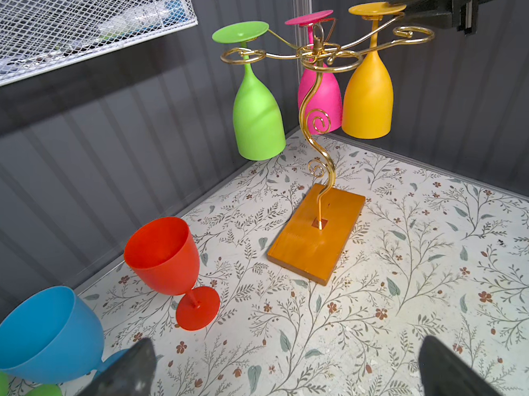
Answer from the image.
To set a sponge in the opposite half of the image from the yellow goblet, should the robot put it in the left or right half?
left
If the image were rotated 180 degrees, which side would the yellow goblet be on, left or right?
left
